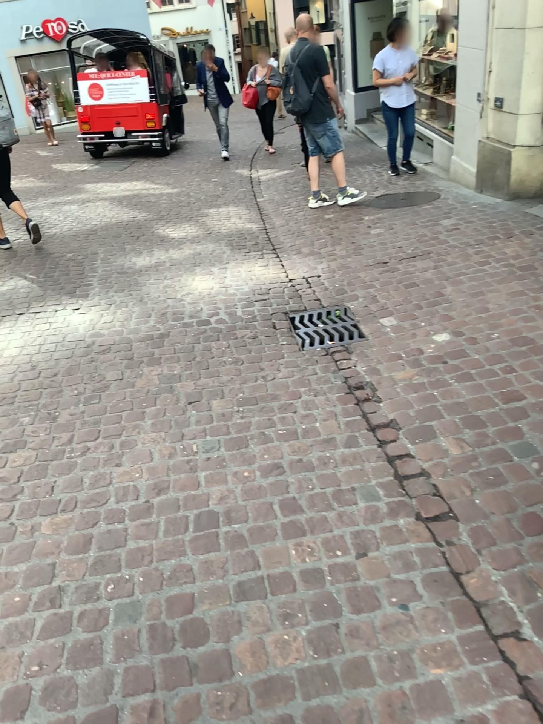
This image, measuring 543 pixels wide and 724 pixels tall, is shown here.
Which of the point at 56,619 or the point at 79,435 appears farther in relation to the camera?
the point at 79,435

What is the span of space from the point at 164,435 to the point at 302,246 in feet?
8.60

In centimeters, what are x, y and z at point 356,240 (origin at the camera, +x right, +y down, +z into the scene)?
(68, -89, 472)

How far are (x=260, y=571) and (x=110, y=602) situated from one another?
0.45 meters

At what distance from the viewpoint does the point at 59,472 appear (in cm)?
234

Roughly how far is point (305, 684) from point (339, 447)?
1.01m

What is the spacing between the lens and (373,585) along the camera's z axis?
5.83 feet

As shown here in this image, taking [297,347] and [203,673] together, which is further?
[297,347]

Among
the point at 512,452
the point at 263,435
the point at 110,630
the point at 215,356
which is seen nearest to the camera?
the point at 110,630

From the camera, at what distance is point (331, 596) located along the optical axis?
175cm

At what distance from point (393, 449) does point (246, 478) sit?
0.59m

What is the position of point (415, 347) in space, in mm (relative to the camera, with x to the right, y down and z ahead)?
(743, -32, 3066)

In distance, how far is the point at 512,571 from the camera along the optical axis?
1775mm

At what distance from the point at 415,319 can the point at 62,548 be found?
2.20m

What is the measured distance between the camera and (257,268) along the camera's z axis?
4398 mm

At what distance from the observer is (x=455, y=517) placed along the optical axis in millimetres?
1991

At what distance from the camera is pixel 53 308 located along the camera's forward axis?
3.93 m

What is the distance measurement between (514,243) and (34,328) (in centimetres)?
324

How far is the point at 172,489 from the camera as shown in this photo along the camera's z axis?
2.22 metres

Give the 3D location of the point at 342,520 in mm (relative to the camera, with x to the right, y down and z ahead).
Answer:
(243, 562, 2031)

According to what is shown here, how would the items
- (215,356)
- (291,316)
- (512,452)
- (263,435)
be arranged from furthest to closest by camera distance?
(291,316), (215,356), (263,435), (512,452)

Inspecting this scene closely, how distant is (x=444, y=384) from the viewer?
8.91 feet

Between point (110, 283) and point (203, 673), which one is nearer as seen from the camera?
point (203, 673)
